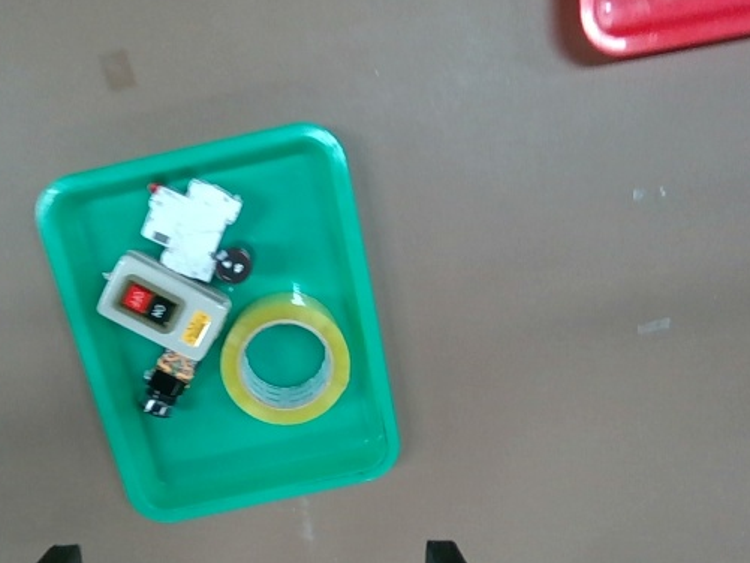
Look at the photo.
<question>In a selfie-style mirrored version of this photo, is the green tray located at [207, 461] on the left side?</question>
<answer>no</answer>
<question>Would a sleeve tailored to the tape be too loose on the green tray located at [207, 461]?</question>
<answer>no</answer>
